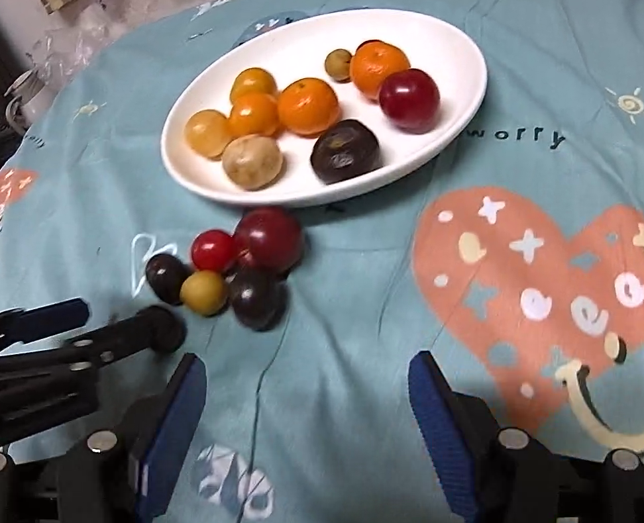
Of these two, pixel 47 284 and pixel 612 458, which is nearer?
pixel 612 458

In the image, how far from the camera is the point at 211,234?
23.4 centimetres

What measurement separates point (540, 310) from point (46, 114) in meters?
0.686

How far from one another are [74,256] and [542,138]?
36.7cm

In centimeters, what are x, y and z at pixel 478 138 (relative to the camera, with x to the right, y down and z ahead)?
(10.6, -8.2, 25.1)

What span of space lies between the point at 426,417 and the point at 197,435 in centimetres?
13.6

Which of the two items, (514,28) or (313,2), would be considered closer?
(514,28)

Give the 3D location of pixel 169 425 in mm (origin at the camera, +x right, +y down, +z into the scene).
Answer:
(-35, 38, 84)

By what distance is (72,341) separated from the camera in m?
0.158

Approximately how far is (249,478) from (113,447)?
0.398ft

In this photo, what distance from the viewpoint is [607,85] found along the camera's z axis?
0.775 ft

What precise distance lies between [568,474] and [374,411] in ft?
0.375

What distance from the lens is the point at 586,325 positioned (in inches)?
6.40

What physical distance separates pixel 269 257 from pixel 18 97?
1.042 meters

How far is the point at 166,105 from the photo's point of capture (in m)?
0.388

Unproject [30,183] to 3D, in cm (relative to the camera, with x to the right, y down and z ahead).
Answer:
(-35.2, -9.4, 39.5)

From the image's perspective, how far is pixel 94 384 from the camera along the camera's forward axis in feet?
0.438

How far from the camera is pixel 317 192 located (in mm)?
213

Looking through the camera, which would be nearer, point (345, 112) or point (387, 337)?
point (387, 337)

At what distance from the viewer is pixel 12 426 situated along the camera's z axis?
0.104 meters

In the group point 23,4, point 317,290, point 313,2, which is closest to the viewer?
point 317,290

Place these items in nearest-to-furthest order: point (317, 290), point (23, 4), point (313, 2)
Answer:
point (317, 290) → point (313, 2) → point (23, 4)

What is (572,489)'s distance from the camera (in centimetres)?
6.2
